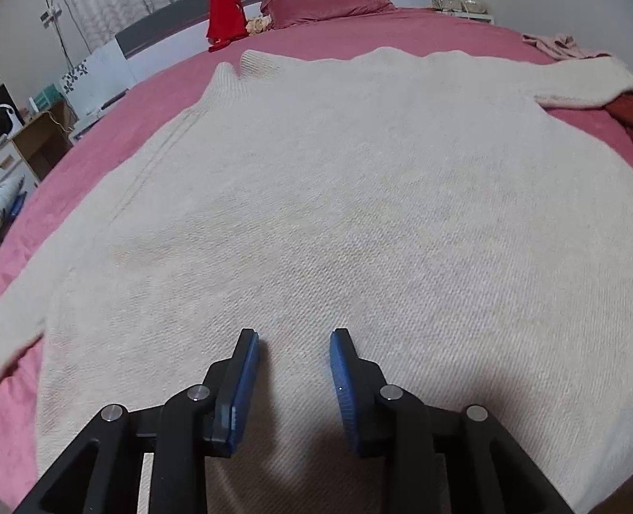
[request] What depth would a depth sensor at the camera report for the spot at column 331, row 124?
[reply] 220 mm
[request] At what distance from the camera does the spot at column 276, row 226 appear?
[reply] 158 mm
[request] Distance of the spot at column 321, row 400 from the lens?
[reply] 99 mm
